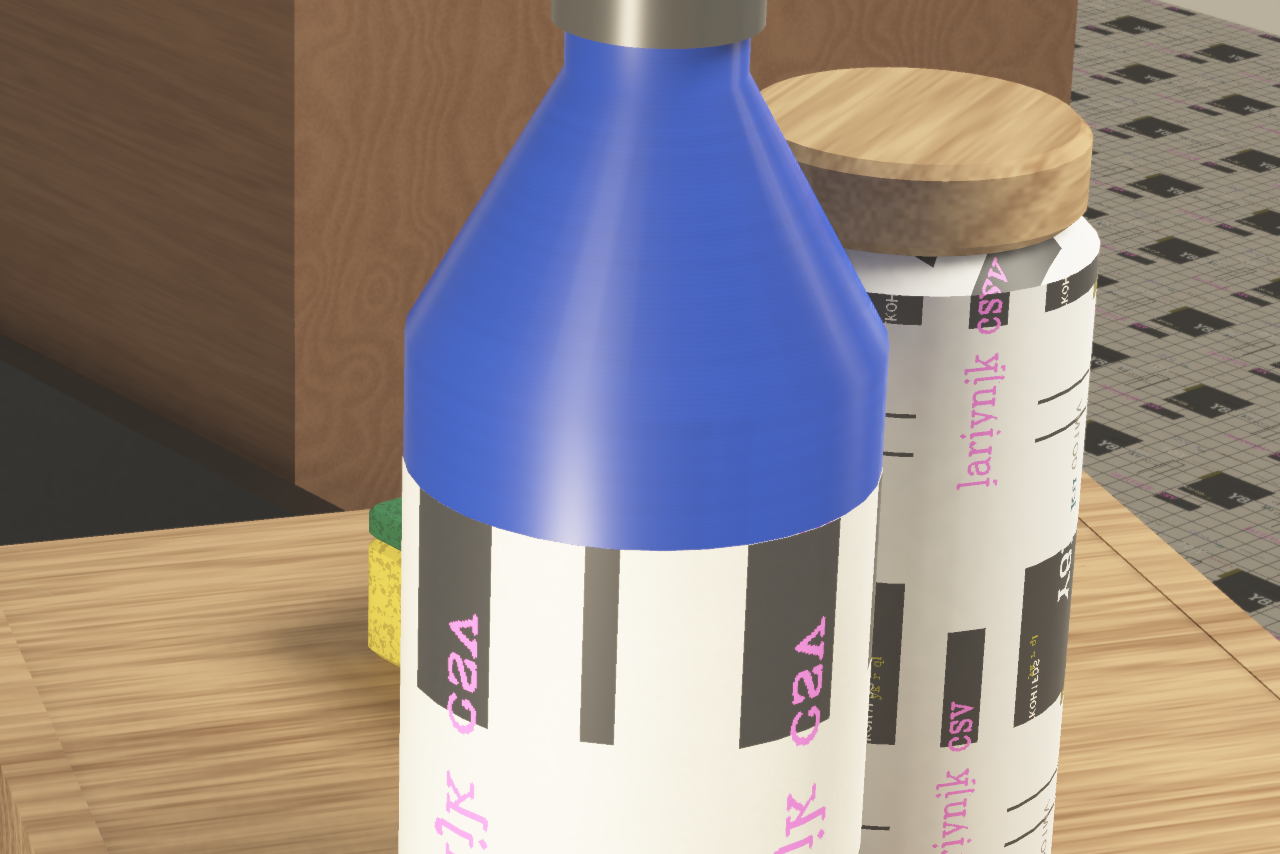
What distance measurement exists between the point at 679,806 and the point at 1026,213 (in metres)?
0.118

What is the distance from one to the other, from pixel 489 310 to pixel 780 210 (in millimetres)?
43

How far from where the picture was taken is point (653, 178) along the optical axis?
1.713ft

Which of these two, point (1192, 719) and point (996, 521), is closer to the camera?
point (996, 521)

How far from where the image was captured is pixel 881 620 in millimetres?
616

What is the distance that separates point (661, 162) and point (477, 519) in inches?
2.21

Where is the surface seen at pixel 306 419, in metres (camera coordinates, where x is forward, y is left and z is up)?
(1.723, 0.150, 0.003)

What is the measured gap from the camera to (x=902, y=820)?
630 millimetres

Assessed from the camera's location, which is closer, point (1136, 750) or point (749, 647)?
point (749, 647)

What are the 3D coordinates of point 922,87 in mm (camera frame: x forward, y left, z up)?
(632, -47, 56)

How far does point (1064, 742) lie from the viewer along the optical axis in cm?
73.7

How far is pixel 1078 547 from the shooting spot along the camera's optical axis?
0.826 m

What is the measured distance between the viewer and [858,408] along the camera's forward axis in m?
0.535

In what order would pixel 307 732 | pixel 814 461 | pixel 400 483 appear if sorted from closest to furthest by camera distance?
pixel 814 461
pixel 307 732
pixel 400 483

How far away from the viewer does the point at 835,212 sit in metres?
0.597

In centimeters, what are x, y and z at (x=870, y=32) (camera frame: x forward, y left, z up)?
(189.3, -11.4, 19.5)

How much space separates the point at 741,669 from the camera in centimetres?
53.5

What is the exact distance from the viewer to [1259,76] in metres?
6.118

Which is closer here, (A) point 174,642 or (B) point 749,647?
(B) point 749,647

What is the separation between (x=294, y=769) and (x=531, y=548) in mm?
200

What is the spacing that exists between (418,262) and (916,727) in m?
1.132

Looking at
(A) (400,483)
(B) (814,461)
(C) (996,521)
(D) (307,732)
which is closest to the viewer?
(B) (814,461)
